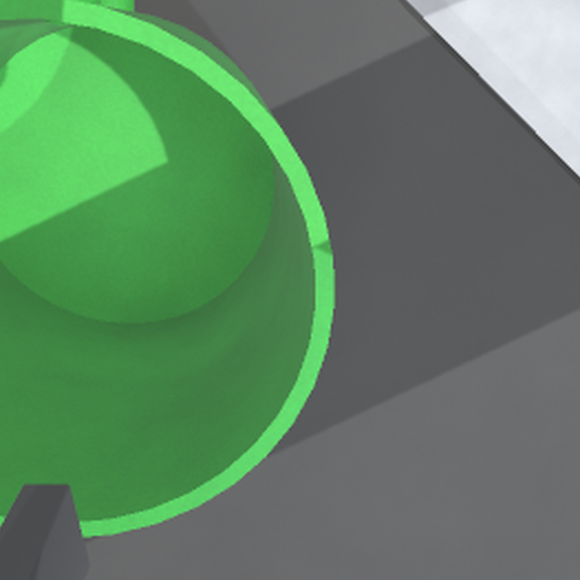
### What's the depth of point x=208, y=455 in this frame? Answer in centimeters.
15.5 cm.

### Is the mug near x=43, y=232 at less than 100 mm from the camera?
No.

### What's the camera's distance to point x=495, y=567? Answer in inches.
11.3 in.

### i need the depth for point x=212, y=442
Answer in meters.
0.159 m.

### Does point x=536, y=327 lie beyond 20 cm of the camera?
Yes.

